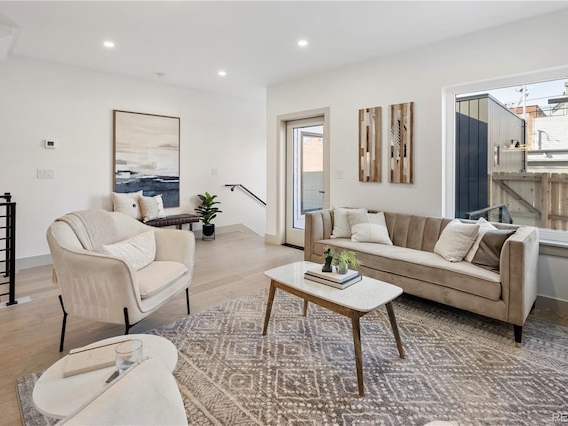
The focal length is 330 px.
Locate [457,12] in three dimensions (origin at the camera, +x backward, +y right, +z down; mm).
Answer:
(-2911, 1553, -1792)

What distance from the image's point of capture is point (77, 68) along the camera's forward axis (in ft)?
15.5

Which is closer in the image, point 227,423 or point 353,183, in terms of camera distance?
point 227,423

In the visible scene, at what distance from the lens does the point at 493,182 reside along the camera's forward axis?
344cm

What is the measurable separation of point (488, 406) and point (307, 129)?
170 inches

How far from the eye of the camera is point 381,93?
4.10 meters

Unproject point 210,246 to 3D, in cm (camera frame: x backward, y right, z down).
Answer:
(-555, -121, 55)

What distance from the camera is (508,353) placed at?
2.23 m

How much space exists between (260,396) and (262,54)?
371 centimetres

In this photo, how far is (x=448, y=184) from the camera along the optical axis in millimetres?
3700

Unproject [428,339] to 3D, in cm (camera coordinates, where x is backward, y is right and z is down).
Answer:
(-244, 108, 95)

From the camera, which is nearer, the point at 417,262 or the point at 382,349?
the point at 382,349

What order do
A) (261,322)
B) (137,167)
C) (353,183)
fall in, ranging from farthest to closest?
(137,167) > (353,183) > (261,322)

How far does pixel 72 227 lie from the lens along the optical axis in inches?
97.2

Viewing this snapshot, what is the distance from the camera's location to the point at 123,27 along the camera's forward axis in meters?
3.43

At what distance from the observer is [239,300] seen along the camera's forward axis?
10.6 feet

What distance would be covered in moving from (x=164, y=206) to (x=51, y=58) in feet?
8.11

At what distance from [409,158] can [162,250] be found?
9.40 feet

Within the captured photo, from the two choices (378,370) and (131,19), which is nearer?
(378,370)

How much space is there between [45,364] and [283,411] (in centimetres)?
162

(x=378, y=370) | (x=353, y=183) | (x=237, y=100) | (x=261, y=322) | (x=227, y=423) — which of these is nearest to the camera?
(x=227, y=423)

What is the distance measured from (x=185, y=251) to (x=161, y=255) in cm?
25

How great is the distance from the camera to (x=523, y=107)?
318cm
